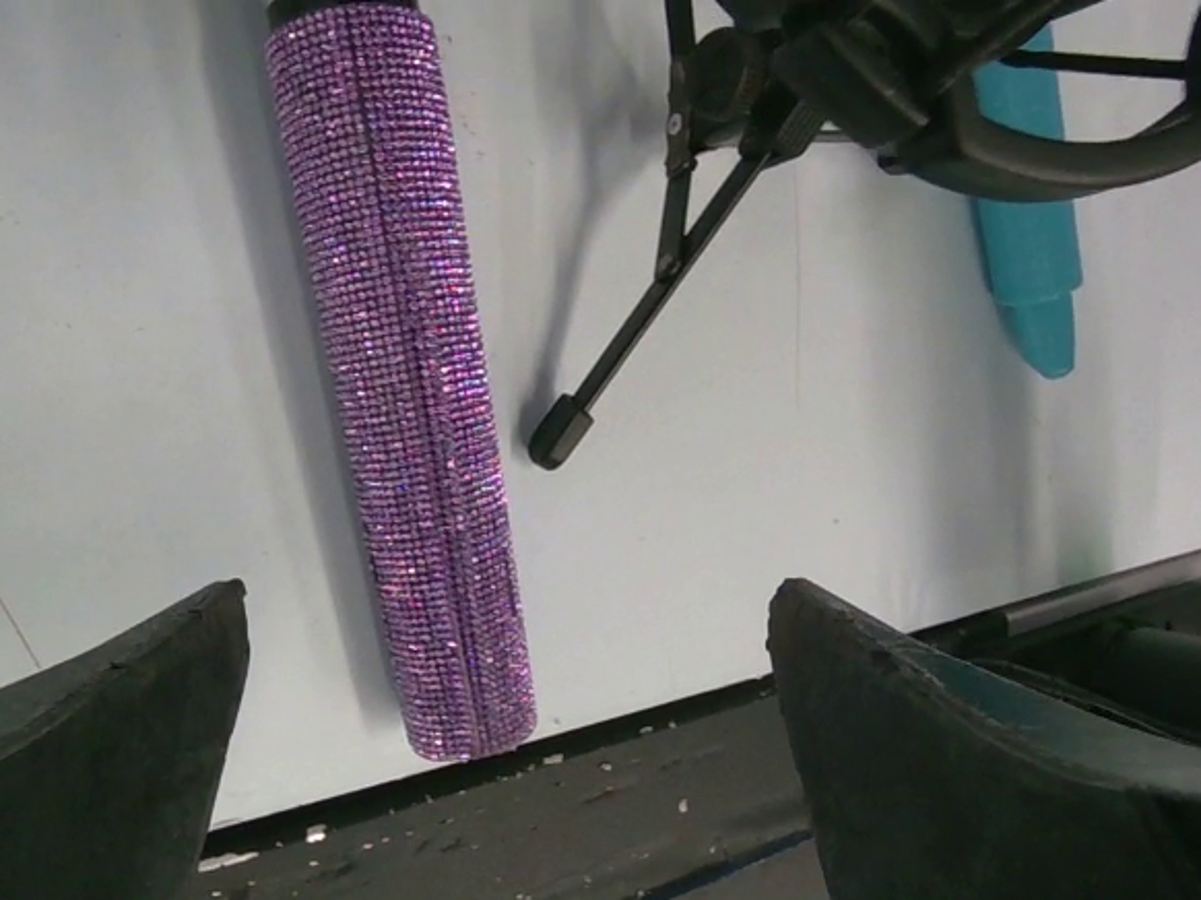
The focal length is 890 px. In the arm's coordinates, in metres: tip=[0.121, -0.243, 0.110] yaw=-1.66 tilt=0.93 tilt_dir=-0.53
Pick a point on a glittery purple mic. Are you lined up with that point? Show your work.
Glittery purple mic: at (353, 71)
Where the gripper would land if lowered straight down: (319, 546)
Error right in the image ≈ -0.003 m
Error up in the image ≈ 0.110 m
Image right, in the arm's axes = (cos(yaw), sin(yaw)) = (cos(-1.66), sin(-1.66)) = (-0.089, -0.996)
Image up, in the arm's axes = (-sin(yaw), cos(yaw)) = (0.996, -0.089)
Move = error right × image right + error up × image up = -0.003 × (-0.089, -0.996) + 0.110 × (0.996, -0.089) = (0.110, -0.007) m
Goal = tip + move = (0.121, -0.243) + (0.110, -0.007) = (0.231, -0.250) m
Distance to move = √(0.110² + (-0.007)²) = 0.110 m
Lined up (within 0.02 m)? 0.110 ≥ 0.02, so no
